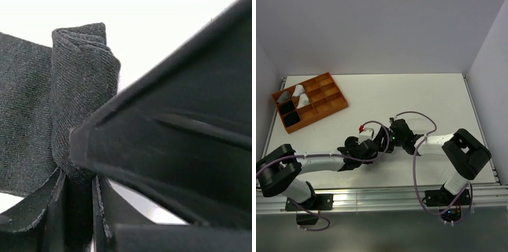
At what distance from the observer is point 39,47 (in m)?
0.146

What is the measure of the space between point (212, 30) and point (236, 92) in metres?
0.015

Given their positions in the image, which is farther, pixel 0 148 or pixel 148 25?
pixel 148 25

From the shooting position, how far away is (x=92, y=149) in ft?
0.279

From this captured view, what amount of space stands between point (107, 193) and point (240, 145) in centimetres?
5.3

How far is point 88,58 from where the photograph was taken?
0.117 metres

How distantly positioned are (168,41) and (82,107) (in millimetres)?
78

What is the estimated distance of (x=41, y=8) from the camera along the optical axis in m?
0.146

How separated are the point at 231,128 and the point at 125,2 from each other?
0.121 m

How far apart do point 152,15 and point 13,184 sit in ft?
0.425

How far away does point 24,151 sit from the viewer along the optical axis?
143mm

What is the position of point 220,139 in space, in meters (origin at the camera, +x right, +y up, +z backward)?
(0.023, -0.003, -0.067)

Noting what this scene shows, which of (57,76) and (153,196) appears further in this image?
(57,76)

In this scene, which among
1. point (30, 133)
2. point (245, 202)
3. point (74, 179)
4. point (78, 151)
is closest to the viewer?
point (245, 202)

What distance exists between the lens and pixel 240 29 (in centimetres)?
6.0

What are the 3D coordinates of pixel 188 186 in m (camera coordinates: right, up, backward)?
(0.017, -0.017, -0.074)

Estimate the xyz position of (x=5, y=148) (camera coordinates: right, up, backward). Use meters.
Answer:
(-0.068, -0.013, -0.140)

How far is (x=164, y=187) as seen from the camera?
0.077 meters

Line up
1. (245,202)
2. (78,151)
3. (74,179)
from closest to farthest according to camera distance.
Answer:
(245,202), (78,151), (74,179)

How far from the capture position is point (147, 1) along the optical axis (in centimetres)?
16.2

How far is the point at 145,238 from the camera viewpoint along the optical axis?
0.106 ft

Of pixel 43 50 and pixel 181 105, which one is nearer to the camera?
pixel 181 105

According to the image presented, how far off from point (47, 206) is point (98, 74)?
6.2 centimetres
